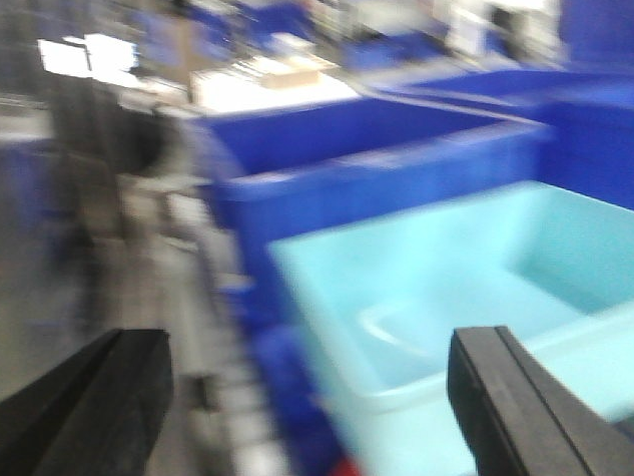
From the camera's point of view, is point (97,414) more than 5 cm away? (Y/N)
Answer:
Y
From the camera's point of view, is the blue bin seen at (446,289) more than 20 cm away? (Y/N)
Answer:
Y
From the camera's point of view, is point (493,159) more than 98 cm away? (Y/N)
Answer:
N
